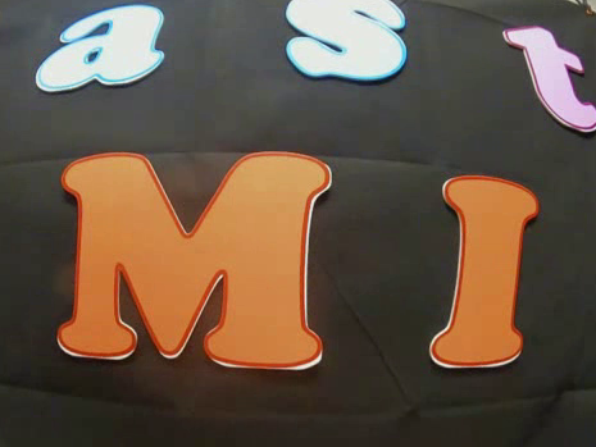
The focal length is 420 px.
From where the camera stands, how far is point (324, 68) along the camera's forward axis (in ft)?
1.744

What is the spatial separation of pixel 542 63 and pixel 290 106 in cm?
44.7

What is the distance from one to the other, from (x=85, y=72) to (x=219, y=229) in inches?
14.87

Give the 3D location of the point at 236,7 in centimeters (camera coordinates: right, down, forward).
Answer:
(-8.4, -40.3, 57.2)

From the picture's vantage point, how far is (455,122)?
0.519 meters

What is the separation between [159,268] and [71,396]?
0.841 feet

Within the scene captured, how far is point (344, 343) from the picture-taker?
18.37 inches

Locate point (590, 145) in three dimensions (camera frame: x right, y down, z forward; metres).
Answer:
(0.462, -0.174, 0.528)

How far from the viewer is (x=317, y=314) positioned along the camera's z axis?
0.468 meters

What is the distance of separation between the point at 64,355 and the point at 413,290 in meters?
0.468

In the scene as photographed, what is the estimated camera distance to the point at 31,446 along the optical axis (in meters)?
0.457

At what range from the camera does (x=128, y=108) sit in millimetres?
523

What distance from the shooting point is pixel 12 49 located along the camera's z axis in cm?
57.6

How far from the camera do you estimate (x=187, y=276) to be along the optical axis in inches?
18.41

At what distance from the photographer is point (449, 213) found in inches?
19.25

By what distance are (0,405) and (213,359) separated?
384mm

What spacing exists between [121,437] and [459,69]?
776mm

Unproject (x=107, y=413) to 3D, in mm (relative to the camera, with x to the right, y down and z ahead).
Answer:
(-263, 285, 462)
